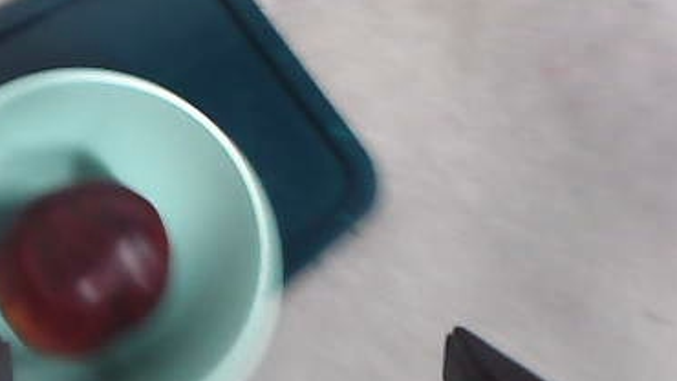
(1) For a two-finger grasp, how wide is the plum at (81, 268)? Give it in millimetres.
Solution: 64 mm.
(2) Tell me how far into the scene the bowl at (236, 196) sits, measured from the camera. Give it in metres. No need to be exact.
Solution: 0.30 m.
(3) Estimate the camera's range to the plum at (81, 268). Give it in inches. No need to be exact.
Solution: 11 in.
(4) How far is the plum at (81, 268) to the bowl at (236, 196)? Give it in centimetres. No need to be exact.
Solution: 6 cm.
